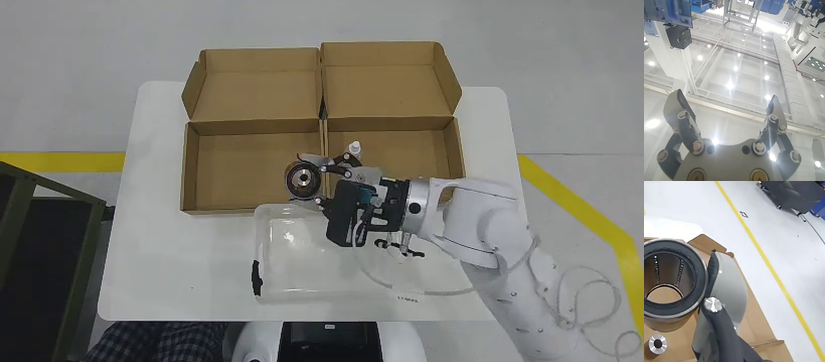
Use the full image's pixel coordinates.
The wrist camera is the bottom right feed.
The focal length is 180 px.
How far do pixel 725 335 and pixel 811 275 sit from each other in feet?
8.497

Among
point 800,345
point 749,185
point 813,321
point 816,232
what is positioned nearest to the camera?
point 800,345

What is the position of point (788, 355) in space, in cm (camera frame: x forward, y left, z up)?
(57.1, -14.9, -23.9)

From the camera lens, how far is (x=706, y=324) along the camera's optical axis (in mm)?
89

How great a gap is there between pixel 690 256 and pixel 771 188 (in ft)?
12.207

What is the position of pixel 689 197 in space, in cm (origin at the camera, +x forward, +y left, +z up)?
(197.4, 49.4, 86.6)

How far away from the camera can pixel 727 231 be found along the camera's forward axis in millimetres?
1992

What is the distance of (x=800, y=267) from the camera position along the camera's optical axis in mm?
2456

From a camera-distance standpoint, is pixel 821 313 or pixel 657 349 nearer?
pixel 657 349

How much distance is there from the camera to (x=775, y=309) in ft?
5.550

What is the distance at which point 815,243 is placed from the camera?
130.93 inches

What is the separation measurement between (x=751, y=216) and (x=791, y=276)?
961 millimetres

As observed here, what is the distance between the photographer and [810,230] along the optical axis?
142.82 inches

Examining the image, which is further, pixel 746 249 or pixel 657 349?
pixel 746 249

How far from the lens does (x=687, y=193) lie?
1.994 m

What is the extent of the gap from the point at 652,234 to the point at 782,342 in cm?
51.6

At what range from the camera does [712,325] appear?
0.085 meters
